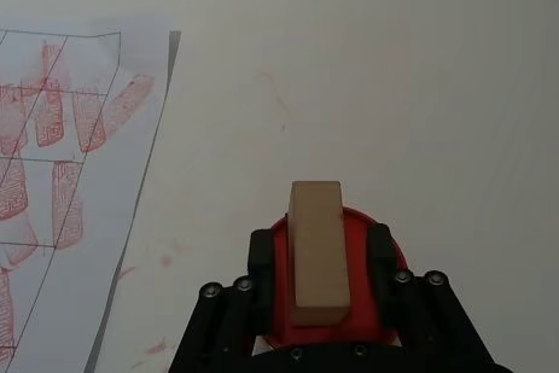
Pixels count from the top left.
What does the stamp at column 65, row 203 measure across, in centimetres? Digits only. 1.4
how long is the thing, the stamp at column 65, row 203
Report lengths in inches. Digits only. 1.6
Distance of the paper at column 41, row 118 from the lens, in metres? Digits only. 0.241
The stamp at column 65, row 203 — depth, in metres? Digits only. 0.222
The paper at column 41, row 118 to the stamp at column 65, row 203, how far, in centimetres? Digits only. 4.9
